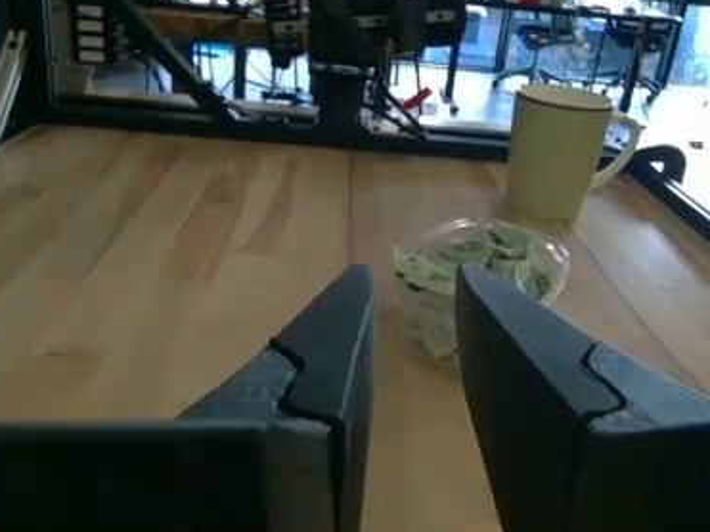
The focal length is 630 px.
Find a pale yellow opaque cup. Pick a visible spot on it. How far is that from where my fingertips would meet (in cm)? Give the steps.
Where the fingertips would meet: at (430, 299), depth ≈ 10.9 cm
Pale yellow opaque cup: at (561, 115), depth ≈ 56.6 cm
Forward = object depth − fingertip depth = 56.6 − 10.9 = 45.7 cm
Right of the fingertips ≈ 16.3 cm
Down from the fingertips ≈ -8.8 cm
Total distance = √(forward² + right² + down²) = √(45.7² + 16.3² + (-8.8)²) = 49.3 cm
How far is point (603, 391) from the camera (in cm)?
6.5
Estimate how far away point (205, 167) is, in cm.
65.7
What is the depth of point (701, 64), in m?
4.627
